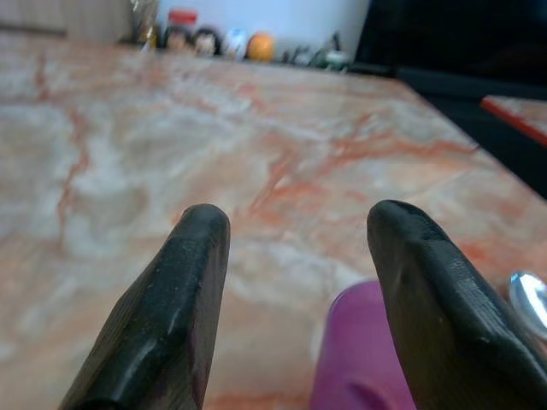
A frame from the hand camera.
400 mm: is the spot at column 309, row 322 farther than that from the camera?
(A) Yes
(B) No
(B)

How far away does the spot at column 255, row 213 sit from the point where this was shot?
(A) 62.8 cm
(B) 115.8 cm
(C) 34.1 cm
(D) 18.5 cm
(C)

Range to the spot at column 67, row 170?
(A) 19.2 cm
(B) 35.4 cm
(B)

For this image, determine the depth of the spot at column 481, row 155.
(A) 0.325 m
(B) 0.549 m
(B)

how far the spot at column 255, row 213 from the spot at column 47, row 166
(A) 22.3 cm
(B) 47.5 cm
(A)

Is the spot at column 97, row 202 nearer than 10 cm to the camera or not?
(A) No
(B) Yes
(A)

